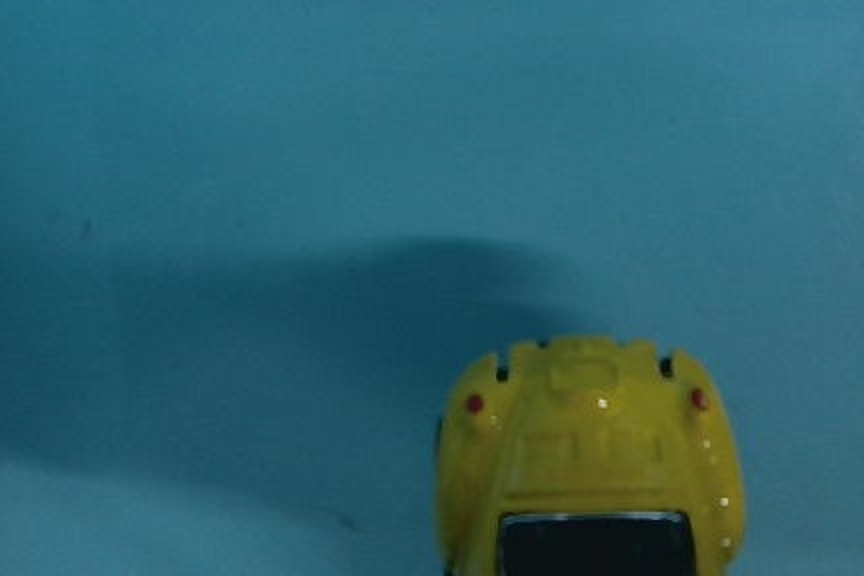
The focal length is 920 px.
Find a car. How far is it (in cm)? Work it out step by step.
Location: (591, 485)
Edges: (437, 488), (743, 488)
Apparent size = 743 − 437 = 306 px
Actual size ≈ 4.3 cm
Depth = focal length × actual size / apparent size = 920 × 4.3 / 306 = 12.9 cm
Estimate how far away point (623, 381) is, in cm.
13.1
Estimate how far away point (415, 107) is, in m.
0.17
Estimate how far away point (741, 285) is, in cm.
17.8
